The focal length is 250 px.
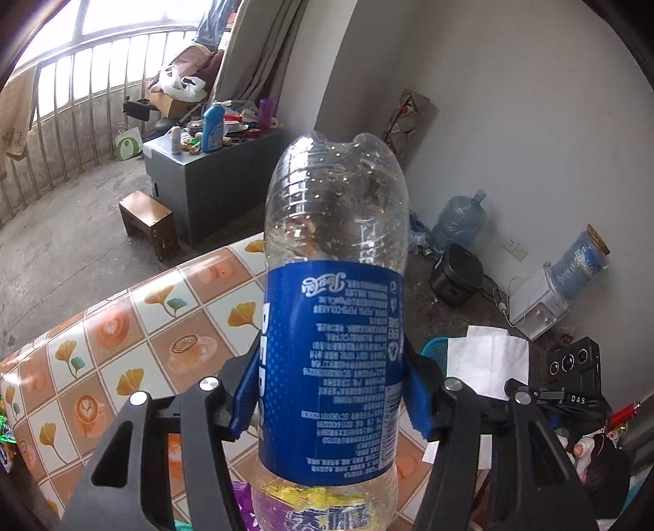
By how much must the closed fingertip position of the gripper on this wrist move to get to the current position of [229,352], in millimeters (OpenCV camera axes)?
(-126, 67, 170)

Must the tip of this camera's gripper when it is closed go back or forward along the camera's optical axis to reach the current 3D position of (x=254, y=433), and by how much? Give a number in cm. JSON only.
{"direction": "forward", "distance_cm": 11.4}

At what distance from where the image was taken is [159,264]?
865 millimetres

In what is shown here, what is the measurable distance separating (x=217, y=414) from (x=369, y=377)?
0.050 metres

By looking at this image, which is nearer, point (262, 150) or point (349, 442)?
point (349, 442)

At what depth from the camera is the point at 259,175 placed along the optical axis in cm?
111.8

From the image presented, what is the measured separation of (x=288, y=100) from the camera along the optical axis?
3.378ft

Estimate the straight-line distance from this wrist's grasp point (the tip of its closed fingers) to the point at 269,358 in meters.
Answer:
0.054

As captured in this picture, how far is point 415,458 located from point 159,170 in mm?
1138

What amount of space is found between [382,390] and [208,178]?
0.964 meters

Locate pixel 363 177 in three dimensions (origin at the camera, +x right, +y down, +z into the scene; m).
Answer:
(0.014, -0.036, 0.088)

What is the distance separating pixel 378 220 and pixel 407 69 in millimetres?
1610

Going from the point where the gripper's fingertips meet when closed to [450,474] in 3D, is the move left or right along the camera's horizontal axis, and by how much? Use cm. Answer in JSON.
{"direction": "right", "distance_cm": 2.9}

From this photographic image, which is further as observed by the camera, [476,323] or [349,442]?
[476,323]

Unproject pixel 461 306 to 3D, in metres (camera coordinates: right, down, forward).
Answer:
(0.718, 0.167, 1.195)

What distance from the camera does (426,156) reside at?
1320 mm

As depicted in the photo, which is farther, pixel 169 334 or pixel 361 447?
pixel 169 334

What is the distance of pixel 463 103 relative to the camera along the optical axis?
3.283ft

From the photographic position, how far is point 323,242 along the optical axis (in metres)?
0.082

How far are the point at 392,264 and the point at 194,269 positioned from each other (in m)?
0.363

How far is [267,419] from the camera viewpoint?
76mm

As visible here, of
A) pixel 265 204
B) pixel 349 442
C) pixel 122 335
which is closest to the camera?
pixel 349 442

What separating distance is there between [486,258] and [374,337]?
1.685 m

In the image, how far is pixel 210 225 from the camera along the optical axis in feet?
3.279

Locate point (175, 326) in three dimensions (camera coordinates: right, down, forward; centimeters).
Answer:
(-20.8, 7.1, 29.8)

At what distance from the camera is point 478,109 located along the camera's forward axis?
38.19 inches

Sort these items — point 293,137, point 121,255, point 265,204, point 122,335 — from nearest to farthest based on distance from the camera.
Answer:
point 122,335, point 121,255, point 293,137, point 265,204
